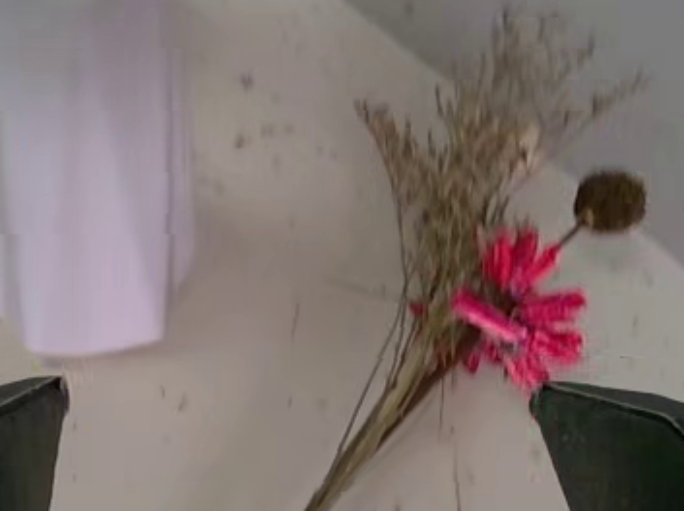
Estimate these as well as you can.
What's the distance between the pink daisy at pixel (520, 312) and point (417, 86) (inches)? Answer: 6.8 inches
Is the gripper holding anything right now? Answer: No, the gripper's jaws are open and nothing is held between them.
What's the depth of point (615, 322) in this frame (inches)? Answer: 13.7 inches
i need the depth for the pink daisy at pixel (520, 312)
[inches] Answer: 10.0 inches
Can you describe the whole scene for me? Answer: A bunch of dried plants with a bright pink flower and a round brown head lies on a pale, speckled surface. A plain white object is at the upper left. The two dark jaws of a gripper show at the lower left and lower right edges.
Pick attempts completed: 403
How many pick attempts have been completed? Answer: 403 pick attempts have been completed.
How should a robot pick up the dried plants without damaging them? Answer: It should close gently around the gathered stems and avoid squeezing the brittle, delicate tops.
